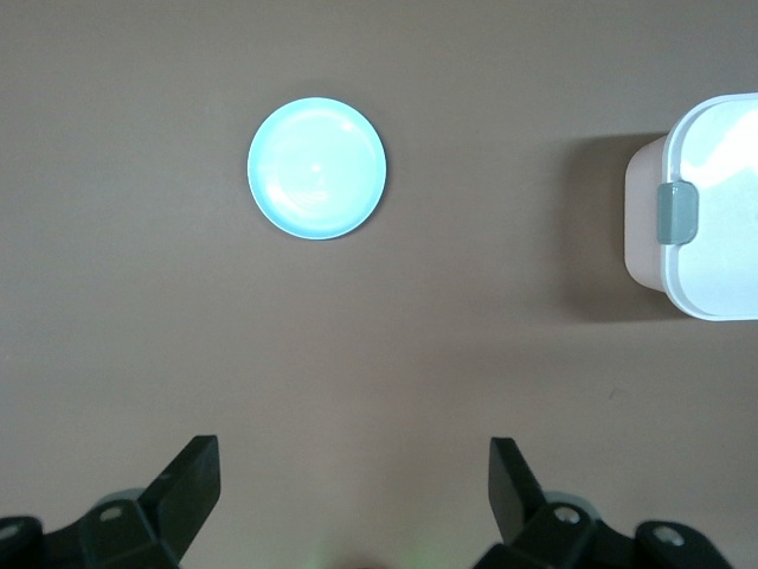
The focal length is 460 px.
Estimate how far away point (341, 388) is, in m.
0.665
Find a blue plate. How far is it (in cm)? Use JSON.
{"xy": [318, 167], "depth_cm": 62.1}
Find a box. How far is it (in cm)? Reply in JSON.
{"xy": [700, 215], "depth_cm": 48.0}
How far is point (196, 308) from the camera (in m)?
0.652
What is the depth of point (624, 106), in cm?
61.8
